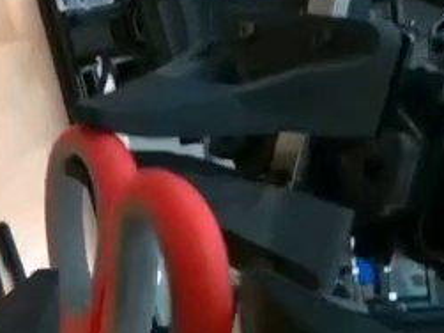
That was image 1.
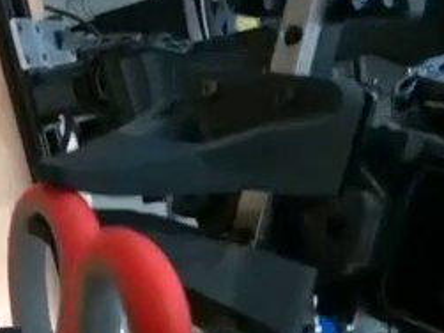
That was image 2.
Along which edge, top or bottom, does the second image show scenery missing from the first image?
Top.
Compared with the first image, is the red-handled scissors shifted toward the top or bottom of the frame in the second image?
Bottom.
